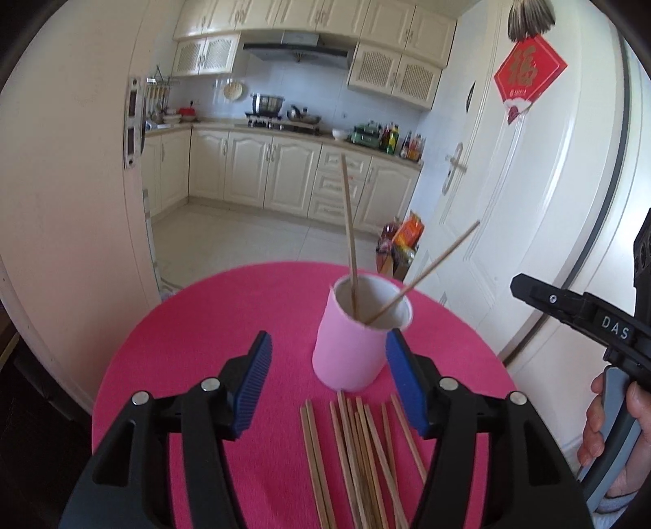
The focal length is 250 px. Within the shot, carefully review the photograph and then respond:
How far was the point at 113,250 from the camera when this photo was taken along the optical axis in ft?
0.912

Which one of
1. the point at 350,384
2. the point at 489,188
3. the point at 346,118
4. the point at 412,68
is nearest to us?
the point at 350,384

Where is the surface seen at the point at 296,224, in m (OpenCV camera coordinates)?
(-0.277, -0.448, 2.221)

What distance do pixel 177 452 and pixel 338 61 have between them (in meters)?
2.466

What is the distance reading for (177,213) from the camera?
1966 millimetres

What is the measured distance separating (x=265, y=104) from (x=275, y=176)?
28.25 inches

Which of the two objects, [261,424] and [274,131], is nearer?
[261,424]

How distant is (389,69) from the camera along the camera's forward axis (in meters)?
1.584

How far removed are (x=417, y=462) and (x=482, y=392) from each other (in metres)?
0.159

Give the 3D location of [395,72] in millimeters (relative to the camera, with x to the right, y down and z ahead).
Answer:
(588, -1736, 1591)

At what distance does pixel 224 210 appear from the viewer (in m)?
2.171

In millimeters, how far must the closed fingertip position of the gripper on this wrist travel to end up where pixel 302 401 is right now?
152

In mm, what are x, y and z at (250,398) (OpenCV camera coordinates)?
(-29, 47, 83)

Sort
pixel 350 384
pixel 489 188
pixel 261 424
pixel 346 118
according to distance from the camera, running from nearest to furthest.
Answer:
1. pixel 261 424
2. pixel 350 384
3. pixel 489 188
4. pixel 346 118

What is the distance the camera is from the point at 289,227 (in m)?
2.146

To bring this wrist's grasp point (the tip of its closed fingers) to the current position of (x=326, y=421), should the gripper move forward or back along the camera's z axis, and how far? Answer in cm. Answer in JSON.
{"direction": "forward", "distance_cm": 9.6}

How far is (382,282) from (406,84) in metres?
2.245

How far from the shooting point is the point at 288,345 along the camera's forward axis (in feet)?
0.984

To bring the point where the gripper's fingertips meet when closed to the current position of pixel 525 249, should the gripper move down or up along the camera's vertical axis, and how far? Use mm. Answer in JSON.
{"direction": "up", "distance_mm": 93}

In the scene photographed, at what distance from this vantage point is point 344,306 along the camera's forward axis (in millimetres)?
247

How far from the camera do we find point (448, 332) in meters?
0.379

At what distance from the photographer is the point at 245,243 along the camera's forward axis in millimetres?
1789

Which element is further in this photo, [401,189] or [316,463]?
[401,189]

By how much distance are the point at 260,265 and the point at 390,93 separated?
212.8cm

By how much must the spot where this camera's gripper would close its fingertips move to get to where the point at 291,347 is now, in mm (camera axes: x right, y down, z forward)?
(-44, 56, 168)

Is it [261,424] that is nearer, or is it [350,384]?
[261,424]

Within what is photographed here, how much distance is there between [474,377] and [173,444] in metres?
0.388
